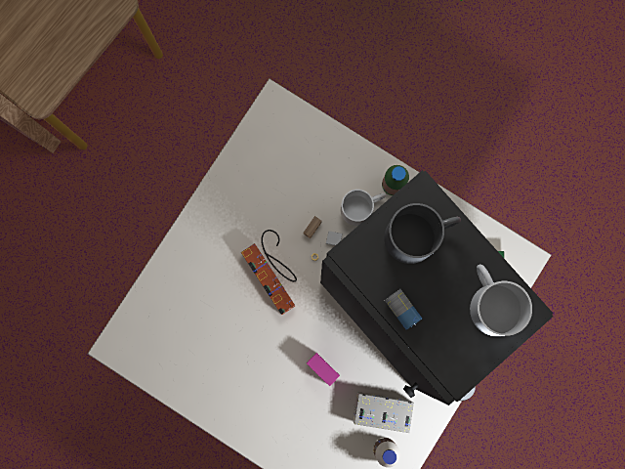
- closest to lens, the box located at <322, 369> or the mug located at <500, 306>: mug
- closest to lens, point <415, 161> or point <359, 392>: point <359, 392>
- closest to lens, point <362, 395> or point <375, 271>: point <375, 271>
- the bottle located at <387, 452> depth estimate (m): 2.00
